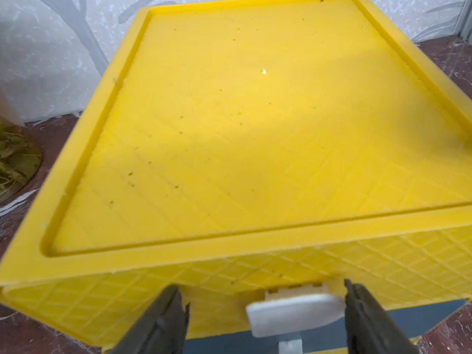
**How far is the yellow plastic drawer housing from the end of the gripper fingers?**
5.1 cm

